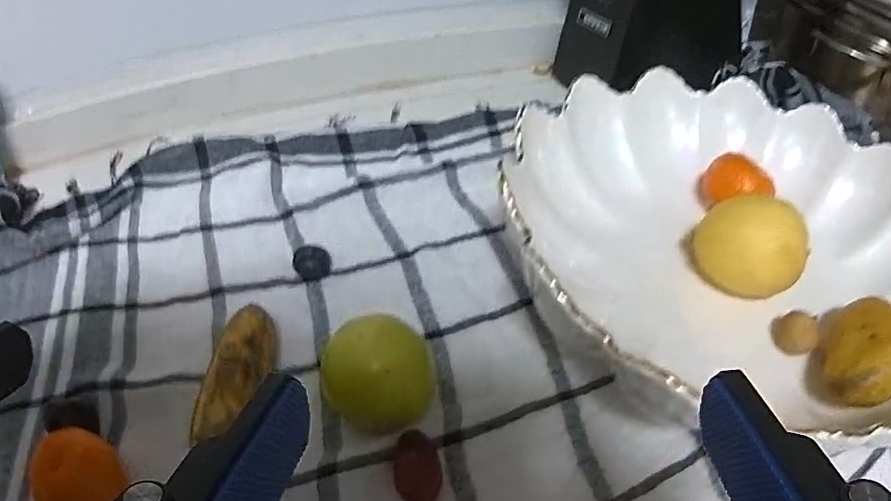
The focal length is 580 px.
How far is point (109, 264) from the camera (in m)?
0.290
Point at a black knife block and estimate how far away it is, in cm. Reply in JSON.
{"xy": [673, 1], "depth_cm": 42.0}
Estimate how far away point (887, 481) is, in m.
0.209
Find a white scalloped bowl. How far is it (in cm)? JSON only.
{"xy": [596, 177], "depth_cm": 35.0}
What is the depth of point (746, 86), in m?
0.375
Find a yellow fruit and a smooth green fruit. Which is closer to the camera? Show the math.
Yellow fruit: pixel (751, 244), depth ≈ 27.2 cm
Smooth green fruit: pixel (373, 362), depth ≈ 21.5 cm
Depths: 21.5 < 27.2
Answer: smooth green fruit
